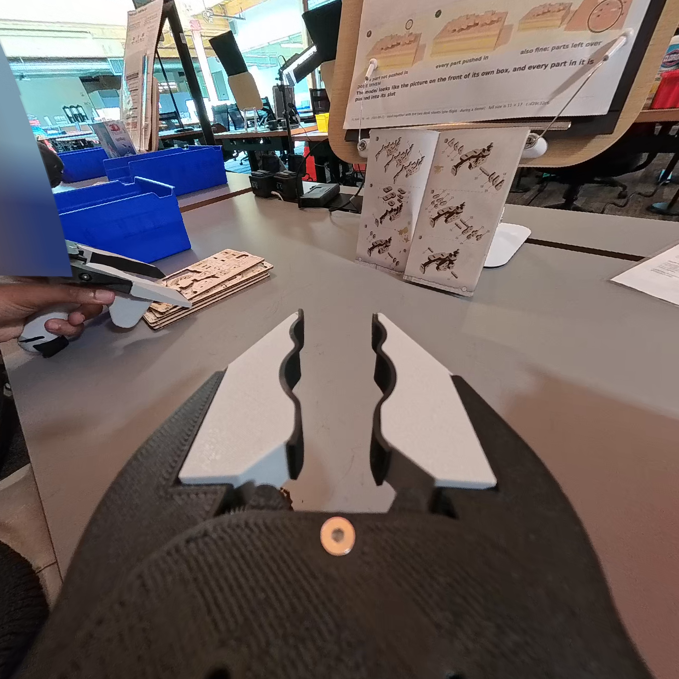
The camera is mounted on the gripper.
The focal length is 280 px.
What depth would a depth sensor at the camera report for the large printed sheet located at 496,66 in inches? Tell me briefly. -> Depth: 11.3 inches.
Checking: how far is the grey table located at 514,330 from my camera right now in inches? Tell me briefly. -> Roughly 11.1 inches.
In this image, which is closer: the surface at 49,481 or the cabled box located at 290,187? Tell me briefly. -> The surface at 49,481 is in front.
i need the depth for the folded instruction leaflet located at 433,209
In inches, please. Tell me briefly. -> Looks like 13.1 inches.
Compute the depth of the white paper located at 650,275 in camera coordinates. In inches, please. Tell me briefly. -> It's about 13.0 inches away.
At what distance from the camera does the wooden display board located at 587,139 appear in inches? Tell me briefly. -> Depth: 10.7 inches.
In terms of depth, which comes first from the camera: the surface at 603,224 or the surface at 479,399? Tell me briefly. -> That's the surface at 479,399.
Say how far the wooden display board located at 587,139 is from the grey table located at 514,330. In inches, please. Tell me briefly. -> roughly 7.6 inches
